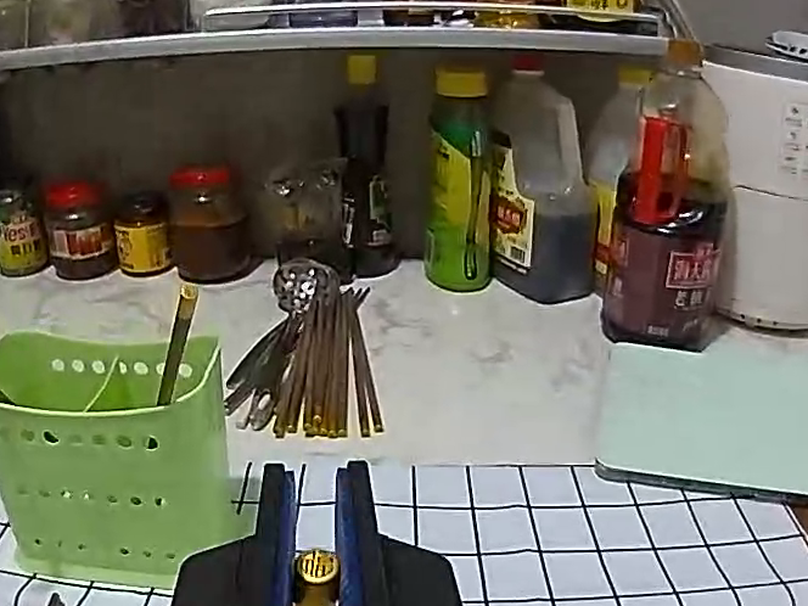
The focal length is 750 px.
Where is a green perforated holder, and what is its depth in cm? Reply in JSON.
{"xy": [107, 448], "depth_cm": 38.5}
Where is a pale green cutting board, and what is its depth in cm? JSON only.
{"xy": [752, 431], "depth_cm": 52.1}
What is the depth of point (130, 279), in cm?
87.5
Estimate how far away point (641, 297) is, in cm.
65.1
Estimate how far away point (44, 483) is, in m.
0.400
